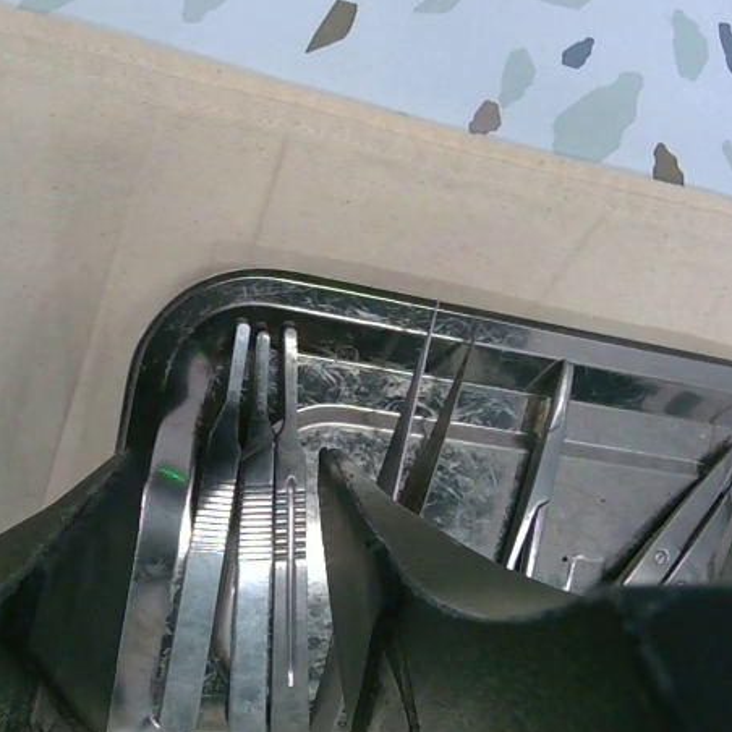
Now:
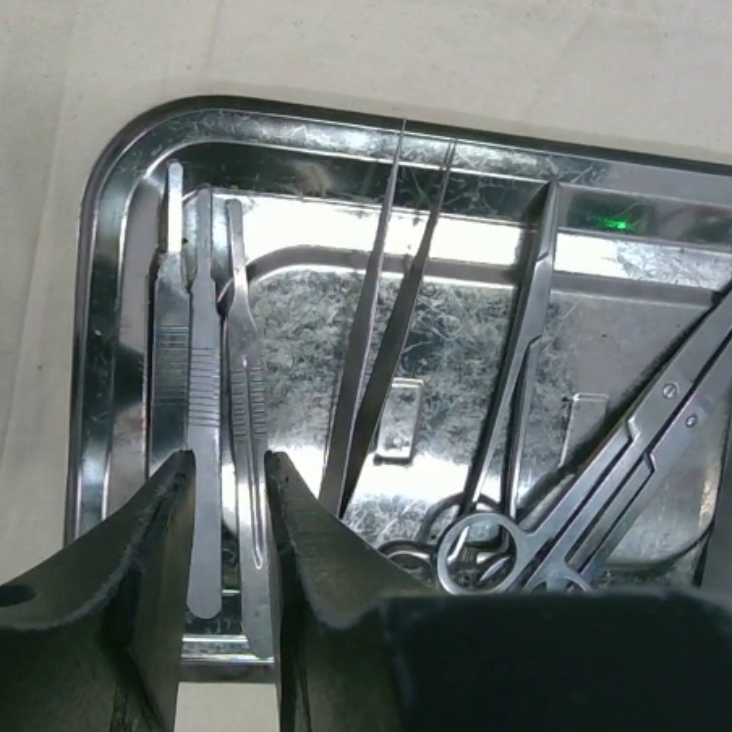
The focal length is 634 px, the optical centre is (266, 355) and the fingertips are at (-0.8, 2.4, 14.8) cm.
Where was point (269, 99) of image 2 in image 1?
[314, 270]
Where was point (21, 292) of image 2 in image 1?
[54, 438]
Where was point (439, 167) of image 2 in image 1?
[465, 341]
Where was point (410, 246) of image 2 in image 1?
[430, 411]
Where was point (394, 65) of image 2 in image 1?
[429, 246]
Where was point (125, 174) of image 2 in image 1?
[173, 330]
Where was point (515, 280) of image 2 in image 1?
[527, 446]
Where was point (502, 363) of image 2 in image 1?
[511, 523]
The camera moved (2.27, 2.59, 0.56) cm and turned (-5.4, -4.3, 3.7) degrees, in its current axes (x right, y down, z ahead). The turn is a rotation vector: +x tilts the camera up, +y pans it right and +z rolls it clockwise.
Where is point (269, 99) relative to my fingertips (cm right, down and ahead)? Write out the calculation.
Match in image 1: (314, 270)
Lens distortion: small
With the camera's turn undone = (314, 270) rotated by (5.4, 4.3, -3.7) degrees = (356, 203)
Disparity in y = 203 - 99 = 104 px
Pixels from centre = 203 - 355 = -152 px
Depth = (focal length * move down - pixels from centre * move ahead) / disparity = (634 * 2.59 - (-152) * 0.56) / 104 = (1642.06 - (-85.12)) / 104 = 1727.18 / 104 = 16.6 cm
Right of the camera = (x - centre x) * depth / focal length = (269 - 266) * 16.6 / 634 = 0.1 cm
Down from the camera = (y - centre y) * depth / focal length = (99 - 355) * 16.6 / 634 = -6.7 cm
Offset = (right, down, depth) - fingertips = (0.1, -6.7, 16.6) - (-0.8, 2.4, 14.8) = (0.9, -9.1, 1.8) cm
Would the fingertips close on that exact spot? no
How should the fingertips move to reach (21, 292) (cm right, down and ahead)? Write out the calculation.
Match in image 1: (54, 438)
Lens distortion: small
With the camera's turn undone = (54, 438) rotated by (5.4, 4.3, -3.7) degrees = (111, 388)
Disparity in y = 388 - 292 = 96 px
Pixels from centre = 388 - 355 = 33 px
Depth = (focal length * move down - pixels from centre * move ahead) / disparity = (634 * 2.59 - 33 * 0.56) / 96 = (1642.06 - 18.48) / 96 = 1623.58 / 96 = 16.9 cm
Right of the camera = (x - centre x) * depth / focal length = (21 - 266) * 16.9 / 634 = -6.5 cm
Down from the camera = (y - centre y) * depth / focal length = (292 - 355) * 16.9 / 634 = -1.7 cm
Offset = (right, down, depth) - fingertips = (-6.5, -1.7, 16.9) - (-0.8, 2.4, 14.8) = (-5.7, -4.1, 2.1) cm
Would the fingertips close on that exact spot? no
